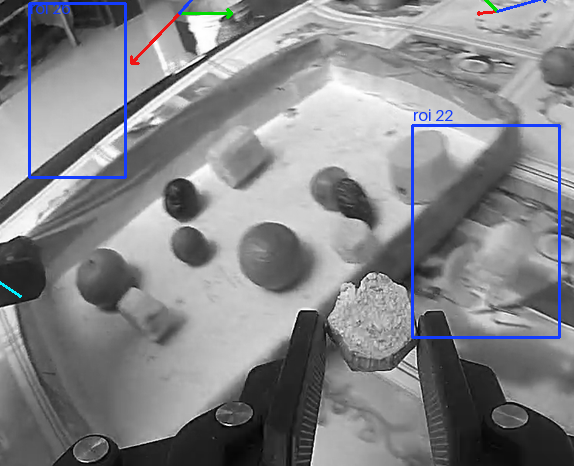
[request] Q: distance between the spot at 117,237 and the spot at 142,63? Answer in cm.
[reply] 271.8
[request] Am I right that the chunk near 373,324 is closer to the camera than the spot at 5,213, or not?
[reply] yes
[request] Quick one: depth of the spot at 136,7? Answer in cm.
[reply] 357.0
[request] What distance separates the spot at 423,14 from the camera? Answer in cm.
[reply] 45.6
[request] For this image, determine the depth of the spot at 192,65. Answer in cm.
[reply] 48.2
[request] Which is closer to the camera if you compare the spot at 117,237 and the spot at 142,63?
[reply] spot at 117,237
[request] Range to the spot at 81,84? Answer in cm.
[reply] 274.6
